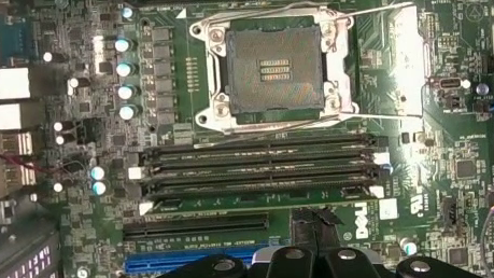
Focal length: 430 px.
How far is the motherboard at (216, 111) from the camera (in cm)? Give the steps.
True span: about 29.5 cm
Edge pixels: (3, 127), (492, 92)
Apparent span = sqrt((492 - 3)^2 + (127 - 92)^2) = 490 px
Distance from the camera = focal length * true span / apparent span = 430 * 29.5 / 490 = 25.9 cm
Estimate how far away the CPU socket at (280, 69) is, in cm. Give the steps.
True span: about 8.4 cm
Edge pixels: (208, 74), (343, 65)
Apparent span = sqrt((343 - 208)^2 + (74 - 65)^2) = 135 px
Distance from the camera = focal length * true span / apparent span = 430 * 8.4 / 135 = 26.8 cm
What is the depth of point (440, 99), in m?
0.274
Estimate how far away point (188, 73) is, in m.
0.264
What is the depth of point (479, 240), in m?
0.280
